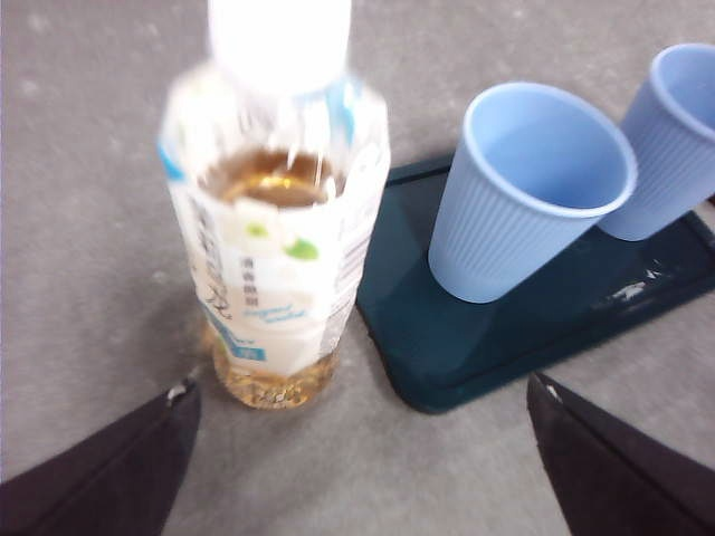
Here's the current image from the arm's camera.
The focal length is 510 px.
### Moving right, would the tray at x=448, y=348 be retreating from the gripper?
yes

### If the gripper were moved 0.01 meters forward, would its fingertips stop short of the bottle?
yes

### Which horizontal direction, as seen in the wrist camera image, should the bottle be moved so it's aligned with the gripper?
right

### To get to the white cap at x=282, y=47, must the tray at x=448, y=348 move right or left in the picture?
left

### Which way does the white cap at x=282, y=47 have to go in the picture to reach the bottle? Up or down?
down

### To put the white cap at x=282, y=47 at the tray at x=448, y=348, which way in the frame must it move? Answer with up or down.
down

